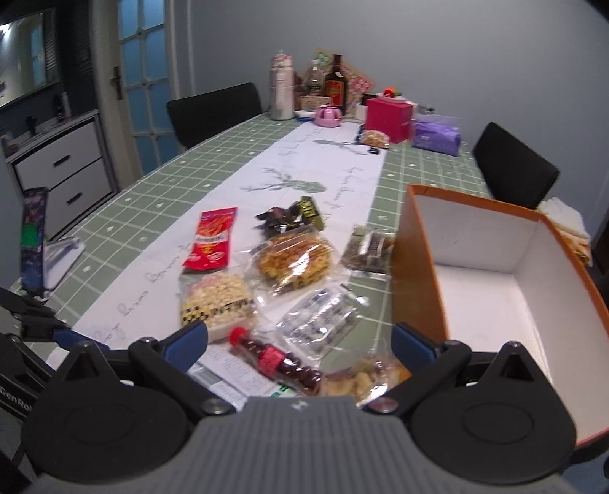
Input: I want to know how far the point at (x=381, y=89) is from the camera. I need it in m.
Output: 0.947 metres
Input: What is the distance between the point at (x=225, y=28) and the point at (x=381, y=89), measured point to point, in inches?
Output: 29.6 inches
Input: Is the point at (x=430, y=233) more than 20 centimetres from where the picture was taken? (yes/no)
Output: yes
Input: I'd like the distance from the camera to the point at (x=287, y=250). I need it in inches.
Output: 13.9 inches
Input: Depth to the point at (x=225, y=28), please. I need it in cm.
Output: 94.7 centimetres
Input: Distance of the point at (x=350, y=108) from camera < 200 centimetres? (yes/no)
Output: yes
